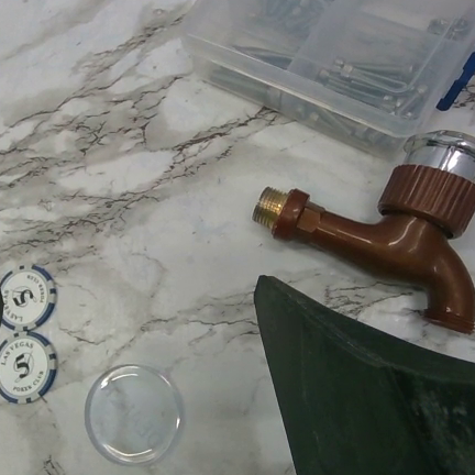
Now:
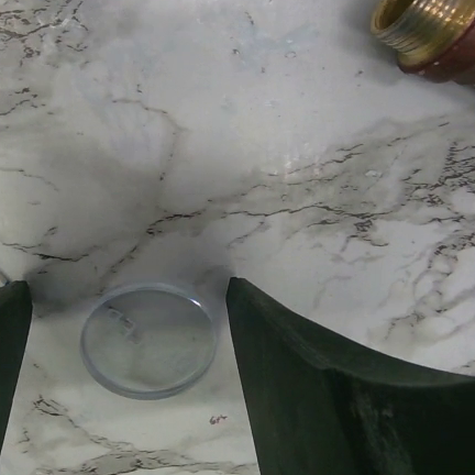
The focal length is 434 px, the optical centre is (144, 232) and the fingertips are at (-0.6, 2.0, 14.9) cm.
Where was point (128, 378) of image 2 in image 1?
[113, 446]
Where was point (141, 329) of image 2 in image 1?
[128, 400]
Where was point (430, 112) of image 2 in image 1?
[307, 267]
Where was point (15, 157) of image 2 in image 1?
[79, 279]
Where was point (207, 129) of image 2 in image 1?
[178, 270]
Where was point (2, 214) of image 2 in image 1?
[63, 310]
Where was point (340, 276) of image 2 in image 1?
[266, 376]
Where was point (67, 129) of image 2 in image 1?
[107, 266]
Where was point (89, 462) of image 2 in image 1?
out of view
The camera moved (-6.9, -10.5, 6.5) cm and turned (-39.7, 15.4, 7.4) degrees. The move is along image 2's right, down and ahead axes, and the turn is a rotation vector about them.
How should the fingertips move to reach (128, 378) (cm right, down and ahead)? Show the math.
Match in image 1: (113, 446)
Lens distortion: small
With the camera's turn undone = (113, 446) rotated by (39.7, -15.4, -7.4) degrees = (2, 140)
Parallax in y = 140 - 378 = -238 px
Pixels from centre = 140 - 232 = -92 px
Depth = (focal length · move down - pixels from centre · move ahead) / parallax = (434 · (-10.5) - (-92) · 6.5) / (-238) = (-4557 - (-598)) / (-238) = -3959 / (-238) = 16.6 cm
Right of the camera = (x - centre x) · depth / focal length = (128 - 144) · 16.6 / 434 = -0.6 cm
Down from the camera = (y - centre y) · depth / focal length = (378 - 232) · 16.6 / 434 = 5.6 cm
Offset = (right, down, depth) - fingertips = (-0.6, 5.6, 16.6) - (-0.6, 2.0, 14.9) = (0.0, 3.6, 1.7) cm
If I closed now, would that point be between the fingertips? no
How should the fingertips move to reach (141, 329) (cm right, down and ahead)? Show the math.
Match in image 1: (128, 400)
Lens distortion: small
With the camera's turn undone = (128, 400) rotated by (39.7, -15.4, -7.4) degrees = (6, 95)
Parallax in y = 95 - 329 = -234 px
Pixels from centre = 95 - 232 = -137 px
Depth = (focal length · move down - pixels from centre · move ahead) / parallax = (434 · (-10.5) - (-137) · 6.5) / (-234) = (-4557 - (-890.5)) / (-234) = -3666.5 / (-234) = 15.7 cm
Right of the camera = (x - centre x) · depth / focal length = (141 - 144) · 15.7 / 434 = -0.1 cm
Down from the camera = (y - centre y) · depth / focal length = (329 - 232) · 15.7 / 434 = 3.5 cm
Offset = (right, down, depth) - fingertips = (-0.1, 3.5, 15.7) - (-0.6, 2.0, 14.9) = (0.5, 1.5, 0.8) cm
If I closed now, would that point be between the fingertips? maybe
